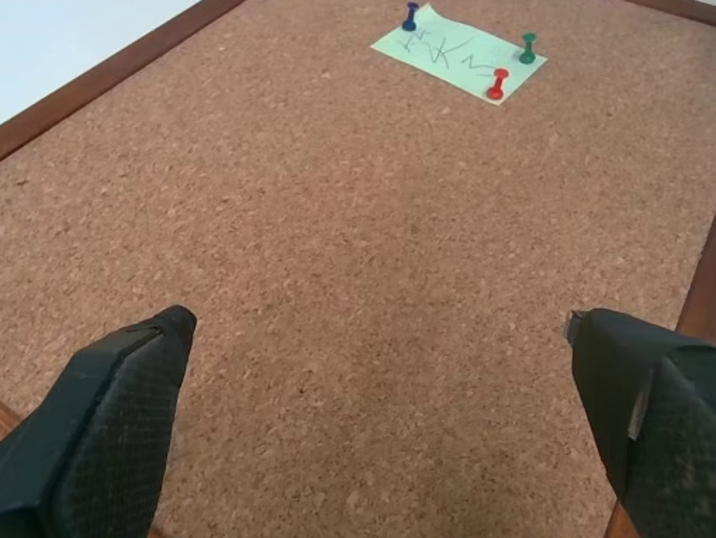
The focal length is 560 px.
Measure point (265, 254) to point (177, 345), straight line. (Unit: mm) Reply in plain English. My estimate is 106 mm.
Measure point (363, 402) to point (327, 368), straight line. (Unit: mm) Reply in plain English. My estimate is 16 mm.
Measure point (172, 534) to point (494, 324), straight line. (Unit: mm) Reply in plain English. My estimate is 118 mm.
